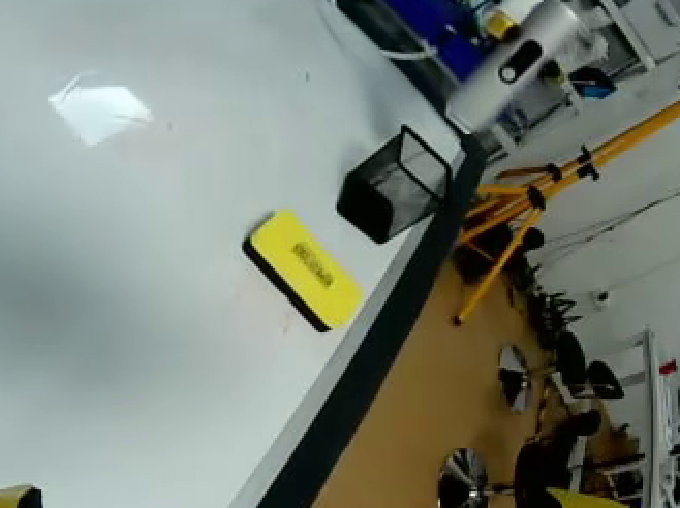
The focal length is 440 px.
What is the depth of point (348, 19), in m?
0.687
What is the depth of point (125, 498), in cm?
24.9
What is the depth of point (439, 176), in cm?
44.2
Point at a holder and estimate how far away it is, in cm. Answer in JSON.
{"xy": [397, 184], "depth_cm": 41.0}
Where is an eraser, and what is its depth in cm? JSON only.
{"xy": [304, 269], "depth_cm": 36.7}
